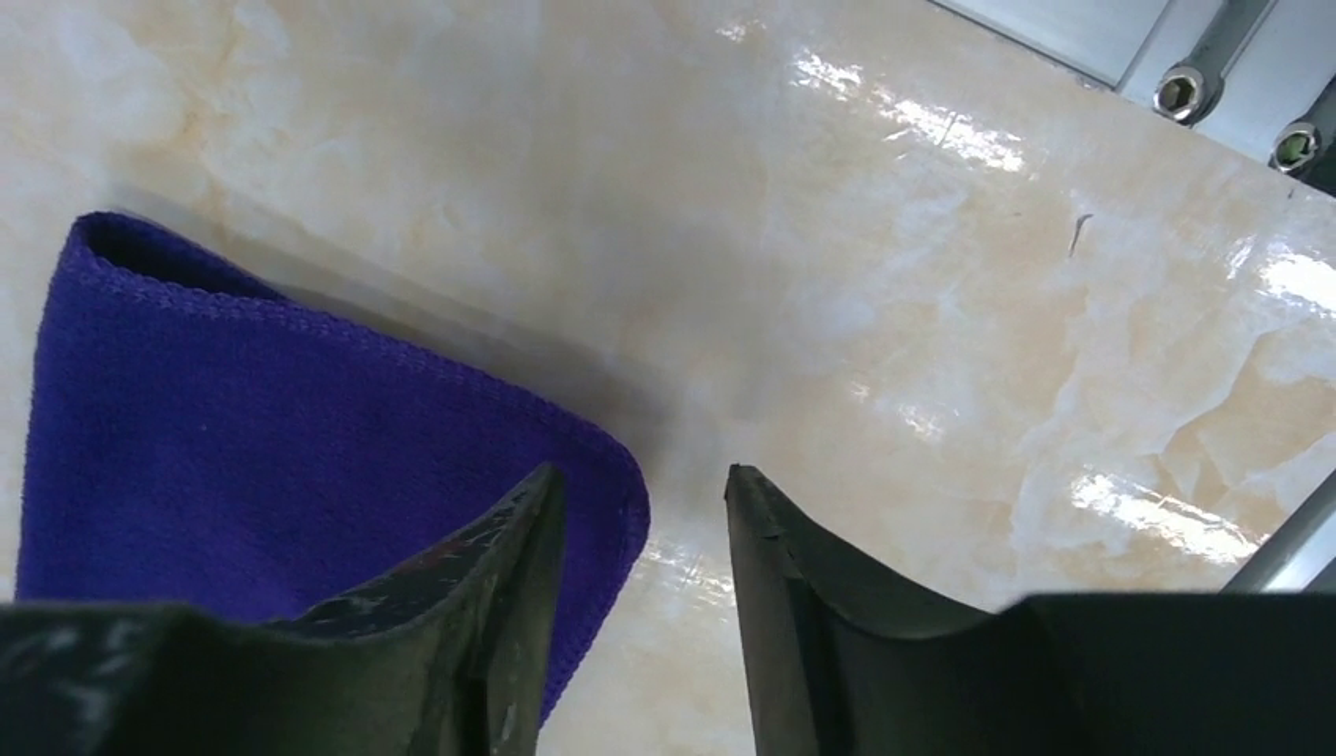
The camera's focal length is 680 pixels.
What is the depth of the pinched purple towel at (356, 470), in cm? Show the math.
Real size ≈ 14.8 cm
Endpoints: (33, 399), (645, 535)
Size in pixels = √((645 − 33)² + (535 − 399)²) = 627 px
Distance = focal length × real size / size in pixels = 680 × 14.8 / 627 = 16.1 cm
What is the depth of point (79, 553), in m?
0.179
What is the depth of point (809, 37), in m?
0.132
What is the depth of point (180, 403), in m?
0.160
